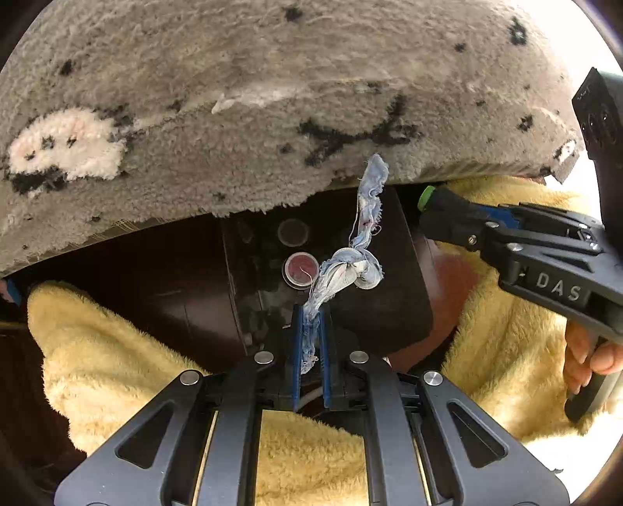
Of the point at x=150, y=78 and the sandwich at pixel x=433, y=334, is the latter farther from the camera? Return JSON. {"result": null}
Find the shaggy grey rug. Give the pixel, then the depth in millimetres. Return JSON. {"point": [273, 97], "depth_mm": 99}
